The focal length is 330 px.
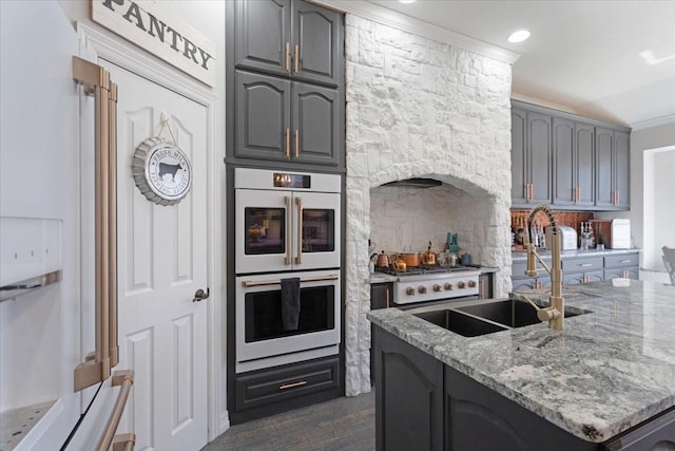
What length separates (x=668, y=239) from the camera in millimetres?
4727

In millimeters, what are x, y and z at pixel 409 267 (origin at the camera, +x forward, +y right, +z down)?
(3227, 702, 410)

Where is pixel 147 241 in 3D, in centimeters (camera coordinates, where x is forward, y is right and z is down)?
(171, -98, 8)

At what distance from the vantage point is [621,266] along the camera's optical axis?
450 cm

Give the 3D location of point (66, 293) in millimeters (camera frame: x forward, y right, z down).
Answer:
(698, -568, 142)

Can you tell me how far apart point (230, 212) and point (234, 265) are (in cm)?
36

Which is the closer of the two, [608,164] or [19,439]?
[19,439]

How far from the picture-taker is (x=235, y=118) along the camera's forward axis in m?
2.27

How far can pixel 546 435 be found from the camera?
0.82 metres

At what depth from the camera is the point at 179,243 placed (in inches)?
74.0

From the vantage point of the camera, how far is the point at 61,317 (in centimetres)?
67

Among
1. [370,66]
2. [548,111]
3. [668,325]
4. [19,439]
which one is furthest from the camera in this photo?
[548,111]

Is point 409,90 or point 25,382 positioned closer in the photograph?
point 25,382

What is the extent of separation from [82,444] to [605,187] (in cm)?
593

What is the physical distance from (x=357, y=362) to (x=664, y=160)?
533cm

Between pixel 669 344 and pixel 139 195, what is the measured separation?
228 cm

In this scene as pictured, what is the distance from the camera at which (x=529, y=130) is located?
394 centimetres

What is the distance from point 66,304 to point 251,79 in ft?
6.60

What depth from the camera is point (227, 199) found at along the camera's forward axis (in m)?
2.25

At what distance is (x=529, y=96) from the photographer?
15.0ft

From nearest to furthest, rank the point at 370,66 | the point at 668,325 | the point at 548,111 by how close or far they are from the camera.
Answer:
the point at 668,325
the point at 370,66
the point at 548,111

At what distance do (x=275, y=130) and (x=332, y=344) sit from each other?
1.69 meters

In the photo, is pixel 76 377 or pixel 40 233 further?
pixel 76 377
